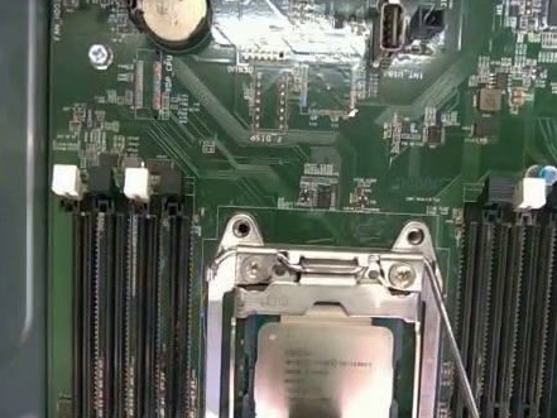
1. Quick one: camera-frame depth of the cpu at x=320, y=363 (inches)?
6.1 in
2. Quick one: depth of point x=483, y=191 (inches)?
5.9 in
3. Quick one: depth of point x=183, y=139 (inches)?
6.5 in
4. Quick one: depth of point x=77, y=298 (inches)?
6.4 in
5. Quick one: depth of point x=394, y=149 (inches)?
6.4 in
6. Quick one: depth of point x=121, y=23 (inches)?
6.5 in
